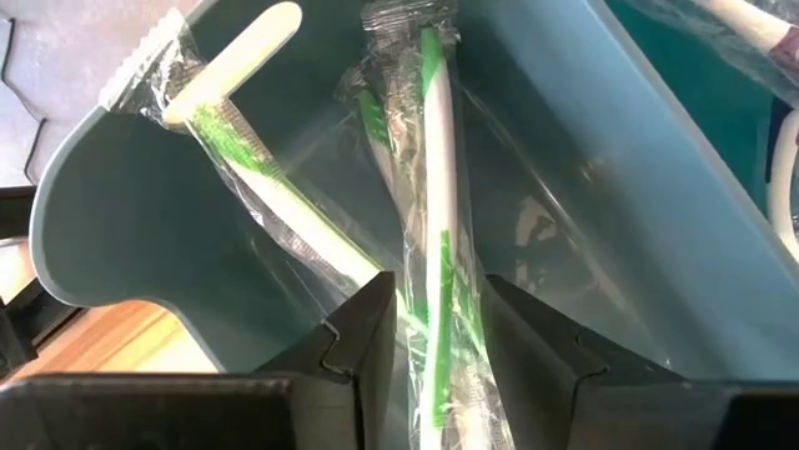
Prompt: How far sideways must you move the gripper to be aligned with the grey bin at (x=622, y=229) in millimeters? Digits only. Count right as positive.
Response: +63

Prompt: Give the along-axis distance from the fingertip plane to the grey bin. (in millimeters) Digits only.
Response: 29

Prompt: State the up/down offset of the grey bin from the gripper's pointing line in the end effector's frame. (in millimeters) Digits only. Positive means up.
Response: +9

